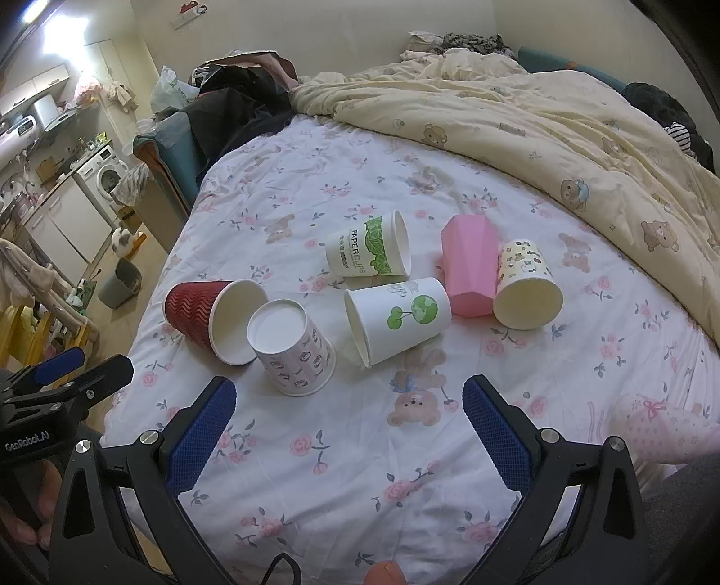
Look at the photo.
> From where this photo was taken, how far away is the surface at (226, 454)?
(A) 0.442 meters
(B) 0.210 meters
B
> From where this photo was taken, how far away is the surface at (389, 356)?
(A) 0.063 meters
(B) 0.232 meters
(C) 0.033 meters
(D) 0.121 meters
B
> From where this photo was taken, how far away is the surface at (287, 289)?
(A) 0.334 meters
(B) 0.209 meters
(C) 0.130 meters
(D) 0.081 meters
A
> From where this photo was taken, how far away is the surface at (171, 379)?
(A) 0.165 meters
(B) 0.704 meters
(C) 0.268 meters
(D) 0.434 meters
C
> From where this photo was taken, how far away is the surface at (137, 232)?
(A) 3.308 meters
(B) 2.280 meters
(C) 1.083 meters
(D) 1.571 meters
D
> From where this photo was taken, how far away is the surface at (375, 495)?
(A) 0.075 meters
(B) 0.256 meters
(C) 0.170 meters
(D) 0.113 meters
C
